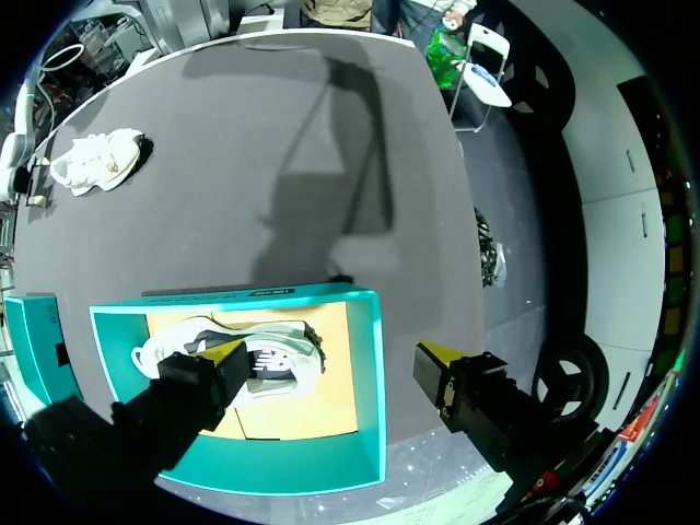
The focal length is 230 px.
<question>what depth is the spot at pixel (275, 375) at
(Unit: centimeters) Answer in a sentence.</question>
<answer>The estimated depth of the spot at pixel (275, 375) from the camera is 28.1 cm.</answer>
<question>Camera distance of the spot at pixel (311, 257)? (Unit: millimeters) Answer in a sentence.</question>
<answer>The distance from the camera to the spot at pixel (311, 257) is 350 mm.</answer>
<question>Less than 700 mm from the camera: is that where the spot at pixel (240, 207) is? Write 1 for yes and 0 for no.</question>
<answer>1</answer>
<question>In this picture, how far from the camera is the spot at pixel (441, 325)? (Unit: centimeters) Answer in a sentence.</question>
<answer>The spot at pixel (441, 325) appears at a camera distance of 38.9 cm.</answer>
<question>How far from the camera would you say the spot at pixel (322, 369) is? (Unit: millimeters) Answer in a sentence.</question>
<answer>From the viewpoint of this photo, the spot at pixel (322, 369) is 271 mm away.</answer>
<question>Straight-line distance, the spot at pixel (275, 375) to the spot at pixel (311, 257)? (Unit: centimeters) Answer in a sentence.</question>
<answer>Taking depth into account, the spot at pixel (275, 375) and the spot at pixel (311, 257) are 18.2 cm apart.</answer>
